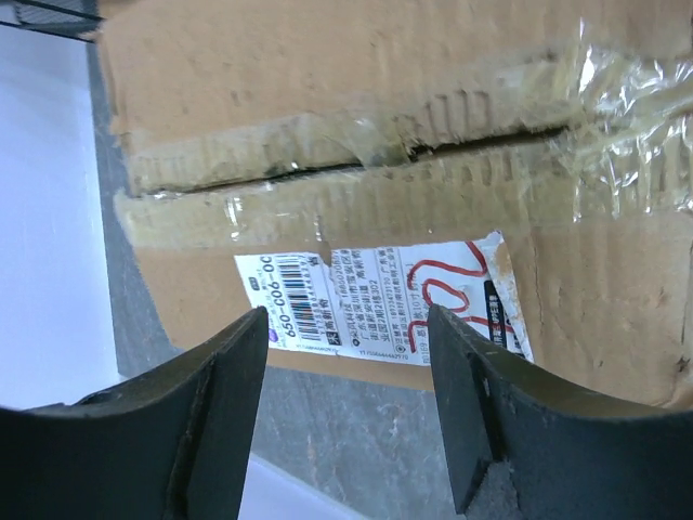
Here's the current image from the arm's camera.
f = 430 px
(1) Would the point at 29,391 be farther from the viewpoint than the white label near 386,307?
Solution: Yes
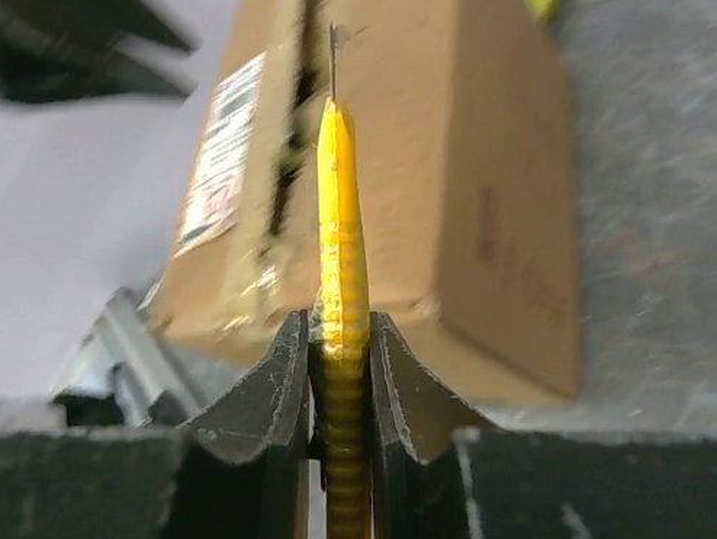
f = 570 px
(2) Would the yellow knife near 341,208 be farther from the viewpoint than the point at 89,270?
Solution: No
